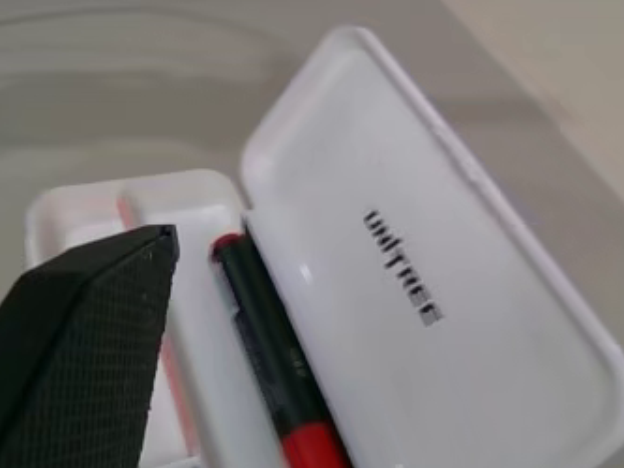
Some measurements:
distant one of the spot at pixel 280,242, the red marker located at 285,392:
the spot at pixel 280,242
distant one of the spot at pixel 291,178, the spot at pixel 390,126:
the spot at pixel 291,178
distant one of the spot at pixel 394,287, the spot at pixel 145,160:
the spot at pixel 145,160
